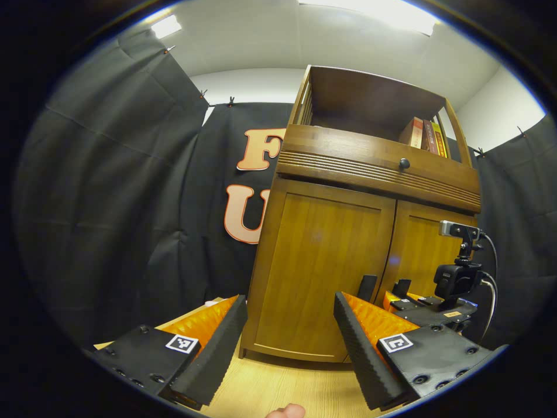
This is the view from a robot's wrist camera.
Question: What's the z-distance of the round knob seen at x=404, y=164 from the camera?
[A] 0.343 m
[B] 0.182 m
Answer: A

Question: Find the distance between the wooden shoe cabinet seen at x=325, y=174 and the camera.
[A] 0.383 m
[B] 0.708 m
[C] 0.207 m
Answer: A

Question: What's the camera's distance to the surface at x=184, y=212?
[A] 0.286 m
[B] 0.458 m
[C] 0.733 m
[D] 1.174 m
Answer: D

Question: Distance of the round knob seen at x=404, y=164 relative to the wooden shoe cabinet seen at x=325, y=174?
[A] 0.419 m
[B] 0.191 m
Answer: B

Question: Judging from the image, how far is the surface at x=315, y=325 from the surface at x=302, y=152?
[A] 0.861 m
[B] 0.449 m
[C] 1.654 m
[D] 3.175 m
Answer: B

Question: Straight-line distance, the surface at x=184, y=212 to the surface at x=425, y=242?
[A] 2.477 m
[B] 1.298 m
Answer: B

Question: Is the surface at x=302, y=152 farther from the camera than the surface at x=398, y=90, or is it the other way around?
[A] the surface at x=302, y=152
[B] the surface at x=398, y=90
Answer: B

